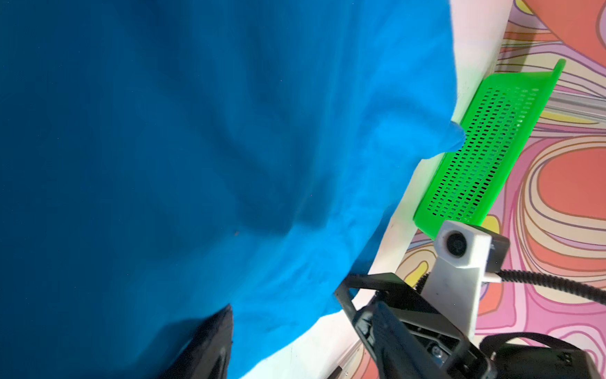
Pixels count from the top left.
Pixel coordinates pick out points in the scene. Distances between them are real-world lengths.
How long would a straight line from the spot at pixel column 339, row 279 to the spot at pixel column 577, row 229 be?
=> The real-world distance between the spot at pixel column 339, row 279 and the spot at pixel column 577, row 229 is approximately 66.5 cm.
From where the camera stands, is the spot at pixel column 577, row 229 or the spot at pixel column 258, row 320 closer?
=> In this photo, of the spot at pixel column 577, row 229 and the spot at pixel column 258, row 320, the one closer to the camera is the spot at pixel column 258, row 320.
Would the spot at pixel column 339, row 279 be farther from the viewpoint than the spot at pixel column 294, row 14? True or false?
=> True.
